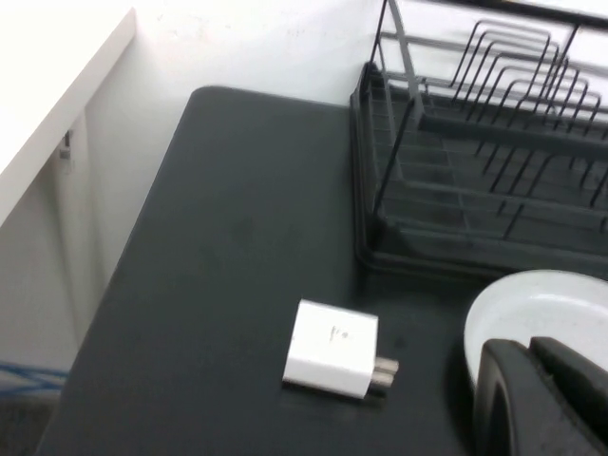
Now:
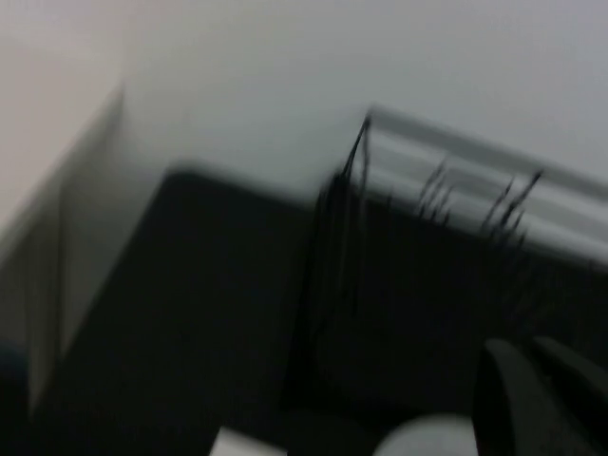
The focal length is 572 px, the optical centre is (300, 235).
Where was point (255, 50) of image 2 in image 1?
out of view
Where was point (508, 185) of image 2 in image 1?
[549, 41]
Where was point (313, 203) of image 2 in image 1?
[344, 104]
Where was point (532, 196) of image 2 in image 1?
[576, 48]
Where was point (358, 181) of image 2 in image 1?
[389, 69]
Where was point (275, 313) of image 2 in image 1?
[329, 191]
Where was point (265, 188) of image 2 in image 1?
[293, 96]
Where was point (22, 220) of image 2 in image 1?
[52, 127]
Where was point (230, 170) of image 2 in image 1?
[254, 83]
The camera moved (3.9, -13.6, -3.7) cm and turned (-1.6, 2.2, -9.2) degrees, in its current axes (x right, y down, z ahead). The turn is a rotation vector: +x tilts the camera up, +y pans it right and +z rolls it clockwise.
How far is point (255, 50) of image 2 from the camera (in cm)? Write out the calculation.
Match in image 1: out of view, so can't triangulate
Estimated depth ≈ 64.4 cm
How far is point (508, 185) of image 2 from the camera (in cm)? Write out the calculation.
Match in image 1: (549, 41)
Lens distortion: small
Corrected for the turn = (549, 41) rotated by (1.6, -2.2, 9.2) degrees = (554, 67)
Parallax in y = 67 - 185 = -118 px
Pixels from centre = 67 - 235 = -168 px
Depth = (focal length * move down - pixels from centre * move ahead) / parallax = (572 * (-13.6) - (-168) * (-3.7)) / (-118) = (-7779.2 - 621.6) / (-118) = -8400.8 / (-118) = 71.2 cm
